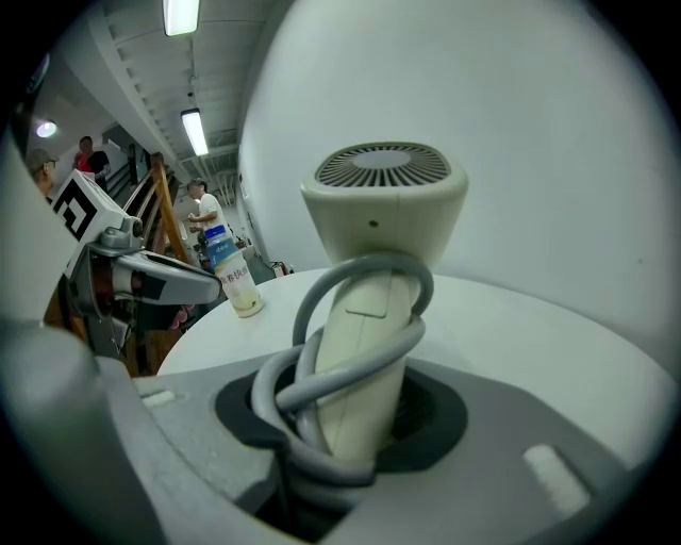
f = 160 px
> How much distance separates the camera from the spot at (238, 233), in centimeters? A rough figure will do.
Estimated at 439 cm.
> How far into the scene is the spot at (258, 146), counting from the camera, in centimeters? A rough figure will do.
Roughly 118 cm from the viewpoint.
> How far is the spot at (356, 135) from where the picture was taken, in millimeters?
Approximately 391 mm.
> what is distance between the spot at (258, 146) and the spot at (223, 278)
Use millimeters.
They're about 1607 mm apart.
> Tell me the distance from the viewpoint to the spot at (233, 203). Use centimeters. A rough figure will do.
416 cm.
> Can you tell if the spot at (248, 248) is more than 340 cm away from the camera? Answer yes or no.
yes
